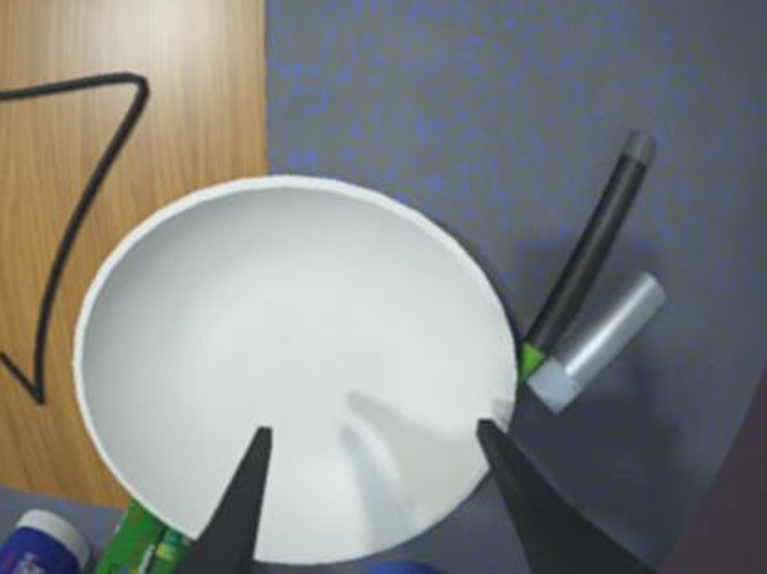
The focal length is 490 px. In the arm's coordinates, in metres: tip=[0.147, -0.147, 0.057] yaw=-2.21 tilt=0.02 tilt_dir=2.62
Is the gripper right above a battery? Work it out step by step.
Battery: pixel (598, 340)
Spot straight below the gripper: (364, 355)
Offset right in the image: about 0.097 m
Offset up in the image: about 0.006 m
Image right, in the arm's axes = (cos(yaw), sin(yaw)) = (cos(-2.21), sin(-2.21)) = (-0.597, -0.803)
Image up, in the arm's axes = (-sin(yaw), cos(yaw)) = (0.803, -0.597)
Move = offset right * image right + offset up * image up = 0.097 * (-0.597, -0.803) + 0.006 * (0.803, -0.597) = (-0.053, -0.081) m
Goal = tip + move = (0.147, -0.147) + (-0.053, -0.081) = (0.094, -0.228) m
Length of the move = sqrt((-0.053)^2 + (-0.081)^2) = 0.097 m
Lined up (within 0.02 m)? 0.097 >= 0.02, so no
